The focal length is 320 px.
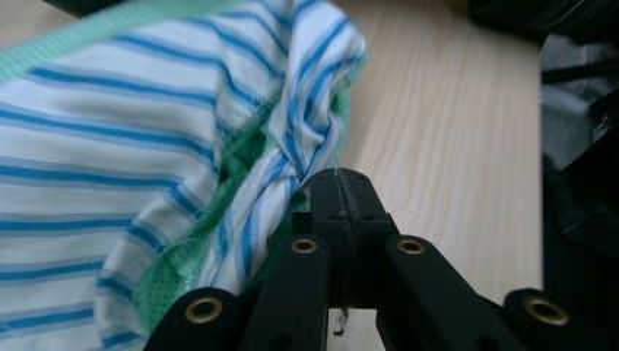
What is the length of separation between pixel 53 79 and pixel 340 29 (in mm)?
102

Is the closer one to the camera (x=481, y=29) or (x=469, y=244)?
(x=469, y=244)

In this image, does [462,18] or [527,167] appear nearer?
[527,167]

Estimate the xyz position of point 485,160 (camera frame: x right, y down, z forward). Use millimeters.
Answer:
(89, -8, 160)

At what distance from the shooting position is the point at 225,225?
0.308 ft

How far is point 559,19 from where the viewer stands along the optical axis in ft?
0.629

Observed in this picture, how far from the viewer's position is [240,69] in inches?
4.97

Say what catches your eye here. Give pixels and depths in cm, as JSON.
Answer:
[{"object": "striped cloth", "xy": [110, 160], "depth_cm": 9.3}]

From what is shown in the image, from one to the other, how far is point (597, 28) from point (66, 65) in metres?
0.279

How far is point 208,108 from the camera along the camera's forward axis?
110 mm

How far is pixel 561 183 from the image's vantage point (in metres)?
0.265

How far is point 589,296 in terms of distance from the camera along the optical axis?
0.228 m

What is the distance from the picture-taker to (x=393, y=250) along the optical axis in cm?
6.8

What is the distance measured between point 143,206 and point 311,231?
0.175 ft

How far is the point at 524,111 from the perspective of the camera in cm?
18.1

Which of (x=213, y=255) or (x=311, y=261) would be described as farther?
(x=213, y=255)

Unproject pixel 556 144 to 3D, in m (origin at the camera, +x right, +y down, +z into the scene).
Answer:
(0.881, -0.113, 1.119)

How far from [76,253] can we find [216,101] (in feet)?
0.213
